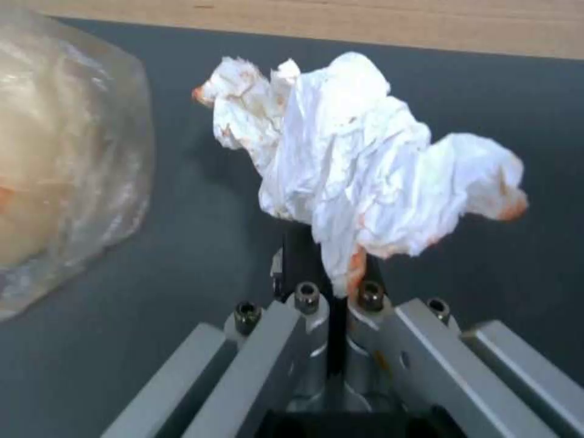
distance between point (549, 182) and the mat at (200, 243):
16.0 cm.
